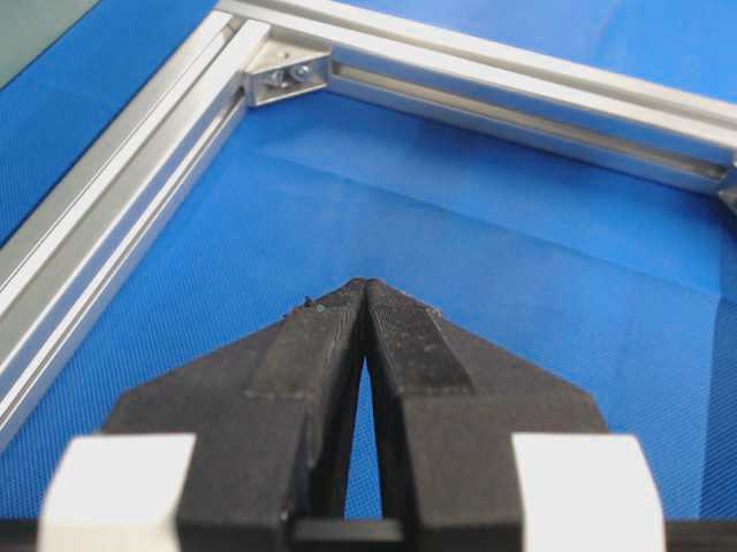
If you measured straight from the spot at 167,280 to the spot at 173,298 with a ruler, what would you get? Give it in centimetres. ~0.9 centimetres
If you measured straight from the spot at 542,470 to the spot at 670,309 with a ruler, what would you get? Give it in centimetres. ~22.8 centimetres
If you measured straight from the spot at 203,392 to the spot at 227,237 with a ruler, what would you get? Give it in centimetres. ~20.7 centimetres
Work out how far the spot at 173,298 is from the camera's viewpoint. Give it in centimetres. It's 26.4 centimetres away.
Quick one: depth of the spot at 542,470? Give it in centimetres. 6.6 centimetres from the camera.
Of the two, the spot at 526,314 and the spot at 203,392, which one is farther back? It would be the spot at 526,314.
If I'm looking through this camera, how far away is the spot at 167,280? Give it in centimetres. It's roughly 26.9 centimetres from the lens.
